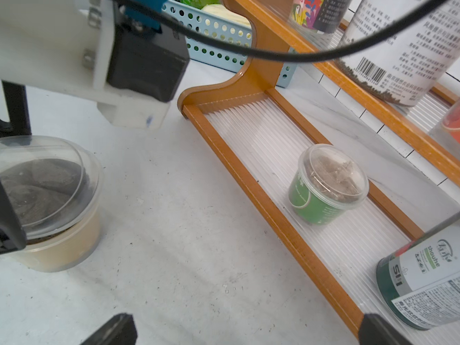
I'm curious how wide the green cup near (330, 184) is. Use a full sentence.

Edge to edge, the green cup near (330, 184) spans 6.7 centimeters.

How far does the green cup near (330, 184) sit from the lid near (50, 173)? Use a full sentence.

The distance of the lid near (50, 173) from the green cup near (330, 184) is about 23.9 centimeters.

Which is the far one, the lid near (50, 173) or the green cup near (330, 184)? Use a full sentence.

In terms of distance to the camera, between the lid near (50, 173) and the green cup near (330, 184) the larger belongs to the green cup.

